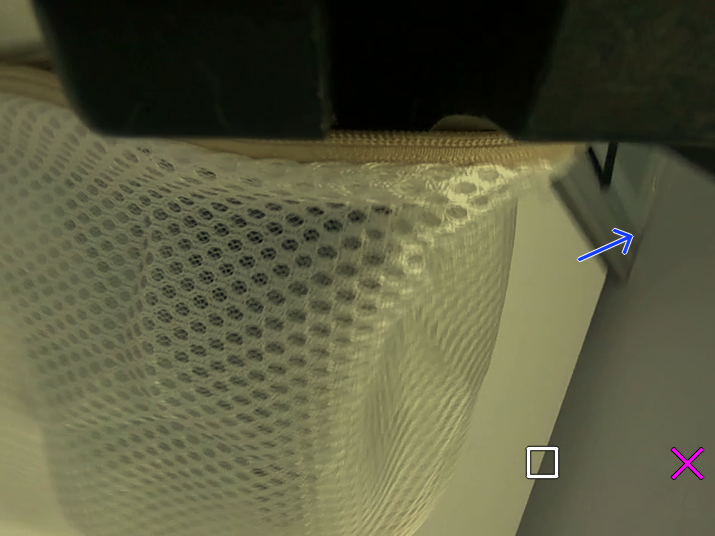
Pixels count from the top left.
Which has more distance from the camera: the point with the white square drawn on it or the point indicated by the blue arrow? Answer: The point indicated by the blue arrow
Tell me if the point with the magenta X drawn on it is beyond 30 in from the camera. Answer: No
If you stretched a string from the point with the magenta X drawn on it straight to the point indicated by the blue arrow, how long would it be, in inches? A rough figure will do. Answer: 10 in
